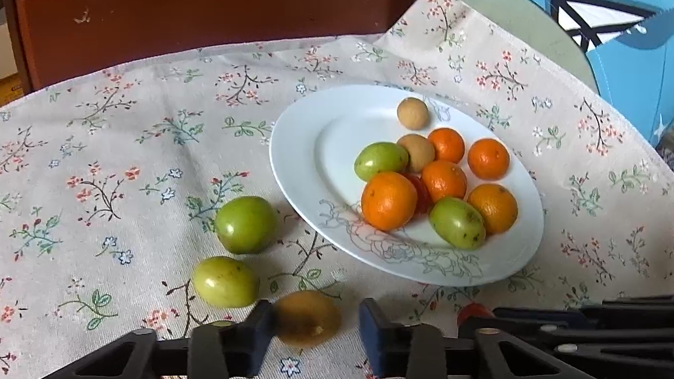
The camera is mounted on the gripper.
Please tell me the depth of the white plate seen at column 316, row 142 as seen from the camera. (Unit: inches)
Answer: 10.0 in
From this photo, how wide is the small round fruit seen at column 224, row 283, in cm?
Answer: 3.2 cm
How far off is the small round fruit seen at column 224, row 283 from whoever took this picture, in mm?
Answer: 158 mm
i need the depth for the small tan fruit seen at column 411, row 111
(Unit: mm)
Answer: 279 mm
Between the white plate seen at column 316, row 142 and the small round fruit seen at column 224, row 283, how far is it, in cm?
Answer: 13.4 cm
